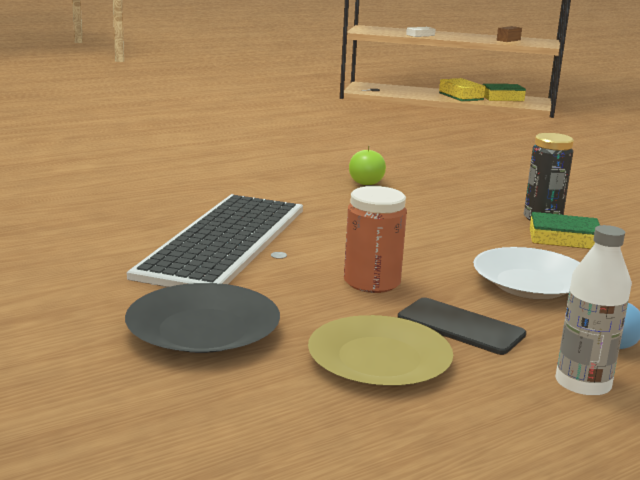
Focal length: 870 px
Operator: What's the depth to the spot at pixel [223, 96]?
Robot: 2.3 meters.
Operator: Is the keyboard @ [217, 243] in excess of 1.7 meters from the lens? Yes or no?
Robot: No.
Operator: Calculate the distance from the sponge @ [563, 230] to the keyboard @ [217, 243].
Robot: 0.5 meters.
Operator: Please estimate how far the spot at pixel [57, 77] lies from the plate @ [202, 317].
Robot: 1.6 meters.
